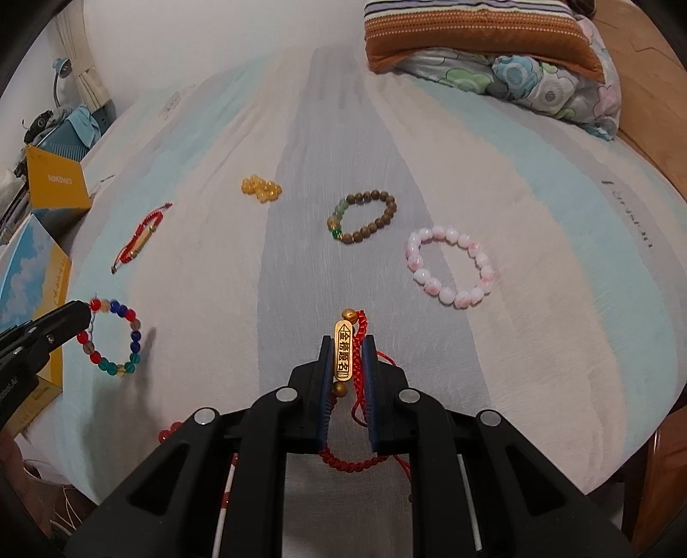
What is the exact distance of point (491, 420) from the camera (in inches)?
2.51

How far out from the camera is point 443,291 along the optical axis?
180 mm

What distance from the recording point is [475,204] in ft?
0.769

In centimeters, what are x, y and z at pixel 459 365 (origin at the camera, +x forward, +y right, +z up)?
(15.6, 7.1, -5.6)

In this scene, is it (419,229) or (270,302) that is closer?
(270,302)

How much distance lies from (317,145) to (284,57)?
80.2 cm

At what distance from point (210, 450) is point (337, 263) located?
16.5 cm

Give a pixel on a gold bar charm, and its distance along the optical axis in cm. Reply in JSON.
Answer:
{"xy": [344, 356], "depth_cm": 11.7}

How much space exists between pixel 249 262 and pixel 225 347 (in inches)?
2.93

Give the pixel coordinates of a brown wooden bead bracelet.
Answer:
(365, 217)

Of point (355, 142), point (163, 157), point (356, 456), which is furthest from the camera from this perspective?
point (163, 157)

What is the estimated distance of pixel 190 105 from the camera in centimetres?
58.8

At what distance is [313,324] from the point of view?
178 mm

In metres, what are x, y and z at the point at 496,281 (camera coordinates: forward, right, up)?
(0.186, 0.115, -0.001)

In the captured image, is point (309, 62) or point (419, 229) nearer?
point (419, 229)

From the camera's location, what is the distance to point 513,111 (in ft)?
1.430

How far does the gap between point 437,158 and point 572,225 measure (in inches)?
7.11

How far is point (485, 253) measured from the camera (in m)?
0.200

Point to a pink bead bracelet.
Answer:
[451, 266]

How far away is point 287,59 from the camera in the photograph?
0.701 metres
